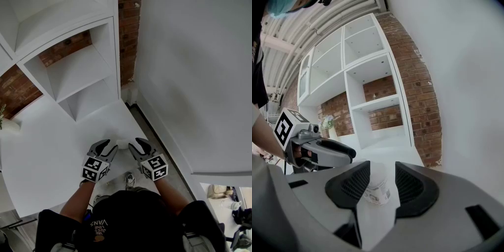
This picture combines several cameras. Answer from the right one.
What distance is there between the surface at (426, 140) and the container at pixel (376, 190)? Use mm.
about 659 mm
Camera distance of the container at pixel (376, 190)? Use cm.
about 10 cm
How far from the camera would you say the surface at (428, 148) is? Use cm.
about 59 cm
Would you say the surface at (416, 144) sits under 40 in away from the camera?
yes
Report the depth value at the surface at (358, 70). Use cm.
about 40 cm
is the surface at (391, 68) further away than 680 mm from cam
no
